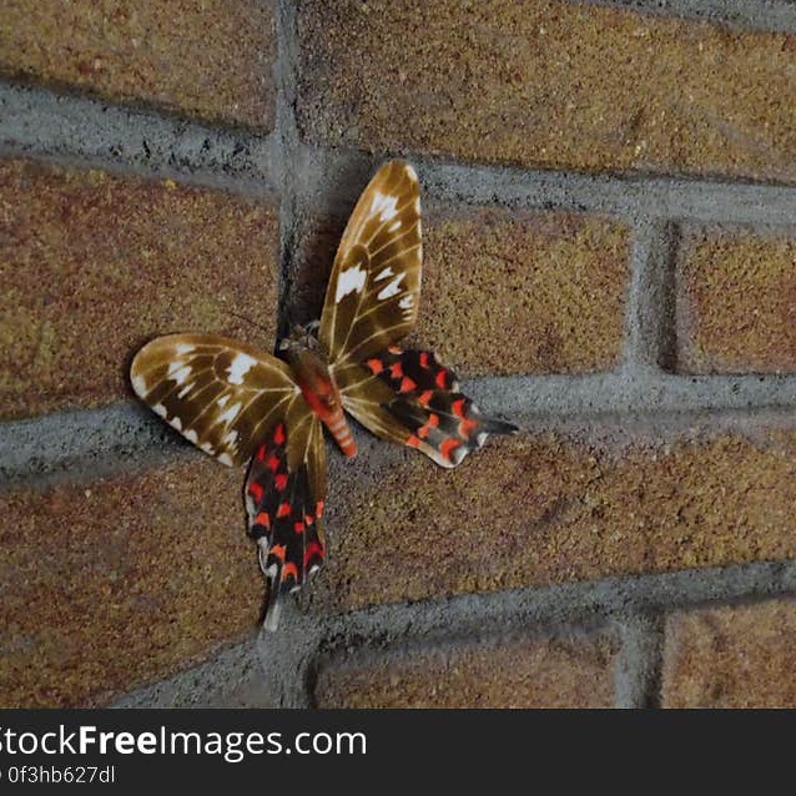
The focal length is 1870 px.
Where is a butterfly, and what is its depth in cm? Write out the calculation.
Location: (321, 386)
Opposite edges: (250, 535), (418, 184)
Span in the image = sqrt((418 - 250)^2 + (535 - 184)^2) = 389 px
Physical span ≈ 11.5 cm
Distance from the camera = focal length * physical span / span in the image = 1870 * 11.5 / 389 = 55.3 cm
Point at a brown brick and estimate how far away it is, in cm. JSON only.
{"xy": [614, 89], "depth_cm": 59.0}
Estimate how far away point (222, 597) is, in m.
0.548
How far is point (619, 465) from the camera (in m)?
0.602
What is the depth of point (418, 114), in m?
0.566
